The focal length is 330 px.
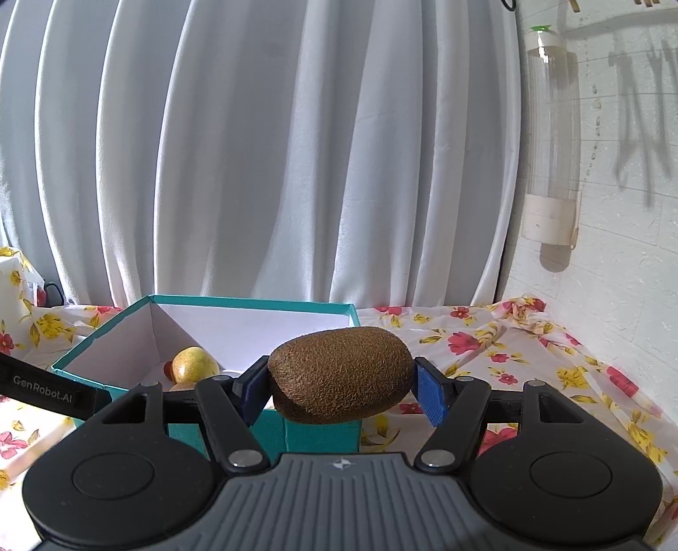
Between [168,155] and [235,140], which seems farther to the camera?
[235,140]

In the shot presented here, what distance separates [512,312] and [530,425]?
1.915ft

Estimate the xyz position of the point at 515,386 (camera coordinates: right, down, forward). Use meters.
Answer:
(0.254, 0.159, 0.401)

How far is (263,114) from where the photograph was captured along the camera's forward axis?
510 mm

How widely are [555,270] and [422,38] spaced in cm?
50.8

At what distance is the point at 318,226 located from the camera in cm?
58.4

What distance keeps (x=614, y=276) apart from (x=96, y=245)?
94.7 cm

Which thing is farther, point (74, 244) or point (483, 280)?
point (483, 280)

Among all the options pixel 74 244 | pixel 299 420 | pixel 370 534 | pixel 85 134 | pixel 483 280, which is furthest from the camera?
pixel 483 280

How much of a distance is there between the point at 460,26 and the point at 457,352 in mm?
625

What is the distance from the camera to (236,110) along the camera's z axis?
49.2 centimetres

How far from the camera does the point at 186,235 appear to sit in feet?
1.741

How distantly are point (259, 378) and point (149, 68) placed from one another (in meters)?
0.595

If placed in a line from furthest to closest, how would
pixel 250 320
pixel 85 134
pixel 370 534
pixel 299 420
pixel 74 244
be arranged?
pixel 74 244, pixel 85 134, pixel 250 320, pixel 299 420, pixel 370 534

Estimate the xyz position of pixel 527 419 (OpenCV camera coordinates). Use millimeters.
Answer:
(46, 35, 64)

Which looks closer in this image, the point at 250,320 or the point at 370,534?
the point at 370,534

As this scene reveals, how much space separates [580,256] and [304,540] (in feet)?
2.032

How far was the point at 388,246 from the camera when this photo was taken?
2.009ft

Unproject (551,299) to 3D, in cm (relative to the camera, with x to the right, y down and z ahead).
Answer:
(41.6, 4.5, 54.3)

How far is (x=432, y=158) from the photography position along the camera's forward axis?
1.853 ft

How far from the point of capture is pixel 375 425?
0.333m

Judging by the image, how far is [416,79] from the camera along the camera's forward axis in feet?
1.652

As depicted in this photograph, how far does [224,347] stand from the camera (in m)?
0.415
